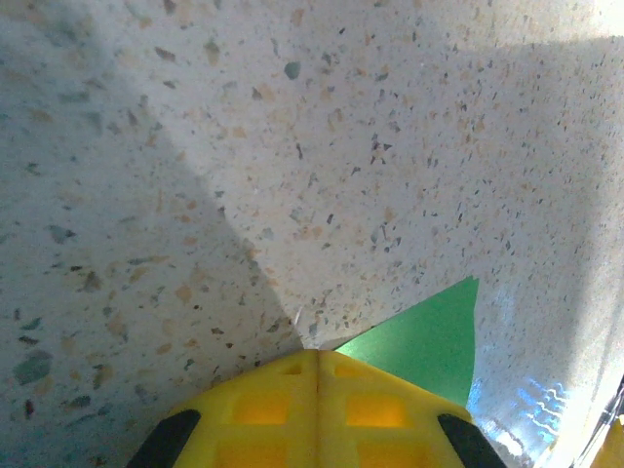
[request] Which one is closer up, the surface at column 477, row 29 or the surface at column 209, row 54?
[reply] the surface at column 209, row 54
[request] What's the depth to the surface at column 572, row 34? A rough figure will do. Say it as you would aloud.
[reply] fourteen centimetres
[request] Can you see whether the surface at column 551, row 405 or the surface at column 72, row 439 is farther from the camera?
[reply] the surface at column 551, row 405
